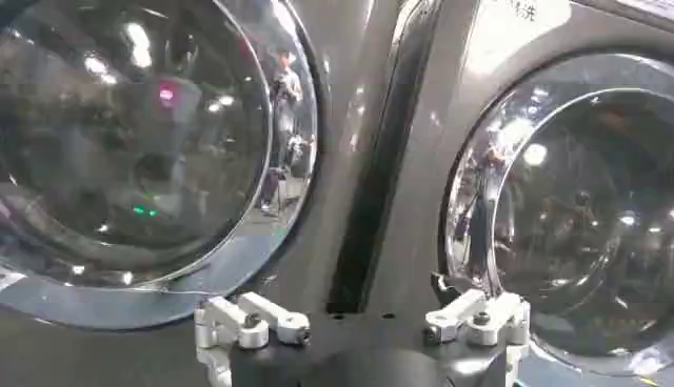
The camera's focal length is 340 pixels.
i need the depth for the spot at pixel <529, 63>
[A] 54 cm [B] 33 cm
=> [A] 54 cm
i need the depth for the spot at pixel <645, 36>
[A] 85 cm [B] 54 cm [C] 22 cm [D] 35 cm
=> [B] 54 cm
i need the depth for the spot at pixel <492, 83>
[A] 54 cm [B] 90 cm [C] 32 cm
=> [A] 54 cm
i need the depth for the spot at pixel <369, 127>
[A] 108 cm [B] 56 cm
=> [B] 56 cm
